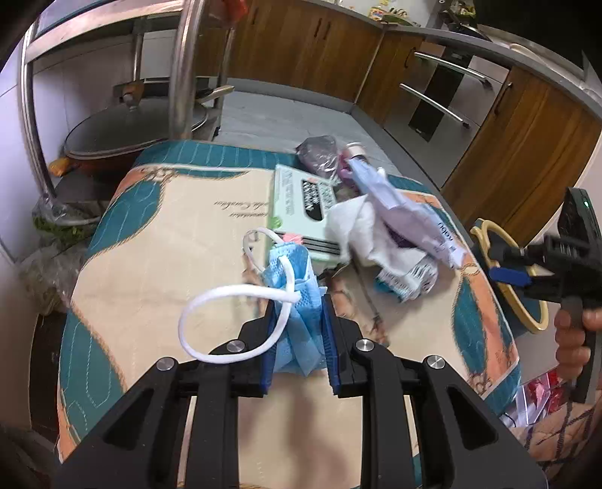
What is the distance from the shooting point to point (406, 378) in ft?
0.21

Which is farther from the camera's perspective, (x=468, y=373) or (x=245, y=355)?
(x=468, y=373)

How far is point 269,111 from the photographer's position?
3.614ft

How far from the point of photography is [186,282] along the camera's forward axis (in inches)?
6.38

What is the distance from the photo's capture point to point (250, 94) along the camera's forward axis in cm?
127.4

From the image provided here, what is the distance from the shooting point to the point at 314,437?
0.11 meters

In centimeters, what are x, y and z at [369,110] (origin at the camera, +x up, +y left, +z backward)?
(87.9, -46.0, -125.5)

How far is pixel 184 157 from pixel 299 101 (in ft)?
4.83

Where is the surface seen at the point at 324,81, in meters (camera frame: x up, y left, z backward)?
(1.138, -0.178, -1.291)

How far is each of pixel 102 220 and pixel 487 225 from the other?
59.4cm

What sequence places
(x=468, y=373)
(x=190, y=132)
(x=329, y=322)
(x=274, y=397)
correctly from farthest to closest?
1. (x=190, y=132)
2. (x=468, y=373)
3. (x=274, y=397)
4. (x=329, y=322)

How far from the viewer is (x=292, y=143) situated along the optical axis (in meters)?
0.89

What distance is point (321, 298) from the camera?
11.6cm

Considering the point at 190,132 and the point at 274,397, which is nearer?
the point at 274,397

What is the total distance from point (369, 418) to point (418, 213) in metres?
0.15

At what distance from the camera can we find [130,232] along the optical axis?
6.73 inches

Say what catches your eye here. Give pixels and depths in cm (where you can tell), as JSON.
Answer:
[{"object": "flat green box", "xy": [301, 203], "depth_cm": 22.7}, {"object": "blue face mask", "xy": [291, 278]}, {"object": "patterned mat", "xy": [158, 240], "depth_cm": 17.6}]

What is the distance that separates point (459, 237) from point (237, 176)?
355mm
